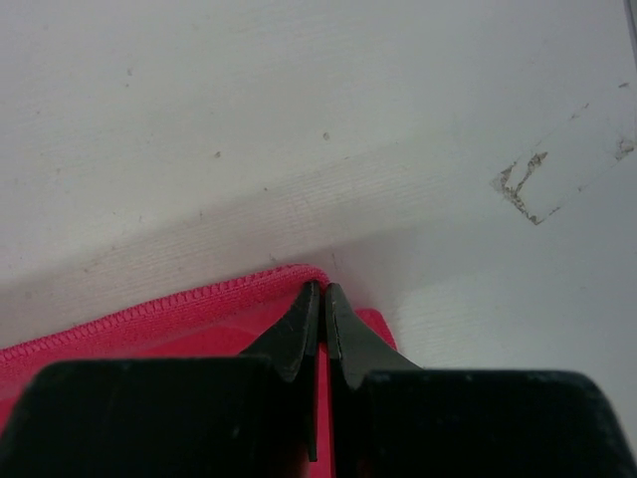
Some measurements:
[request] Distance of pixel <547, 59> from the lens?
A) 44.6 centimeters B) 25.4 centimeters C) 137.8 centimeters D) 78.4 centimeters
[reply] B
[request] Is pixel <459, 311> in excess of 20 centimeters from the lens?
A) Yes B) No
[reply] A
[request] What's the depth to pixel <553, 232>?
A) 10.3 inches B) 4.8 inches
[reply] A
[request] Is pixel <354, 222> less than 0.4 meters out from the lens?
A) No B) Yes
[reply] B
